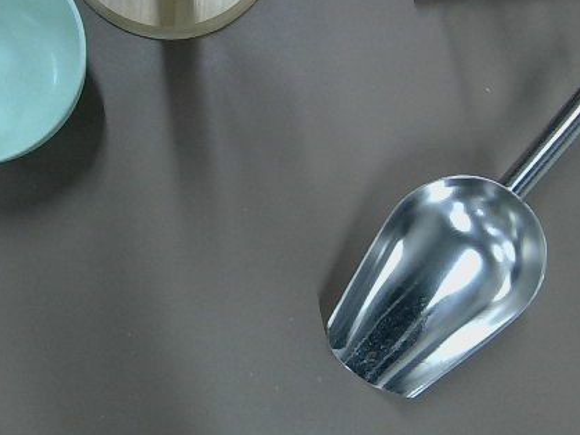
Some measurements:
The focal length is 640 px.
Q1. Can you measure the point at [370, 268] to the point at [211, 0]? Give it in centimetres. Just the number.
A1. 20

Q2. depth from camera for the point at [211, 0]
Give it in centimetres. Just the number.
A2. 42

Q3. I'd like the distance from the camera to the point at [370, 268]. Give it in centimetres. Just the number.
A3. 40

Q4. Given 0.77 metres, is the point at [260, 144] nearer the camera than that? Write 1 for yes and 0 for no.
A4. 1

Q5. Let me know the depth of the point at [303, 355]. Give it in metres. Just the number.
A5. 0.42

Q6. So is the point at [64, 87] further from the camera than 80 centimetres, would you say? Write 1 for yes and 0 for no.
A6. 0

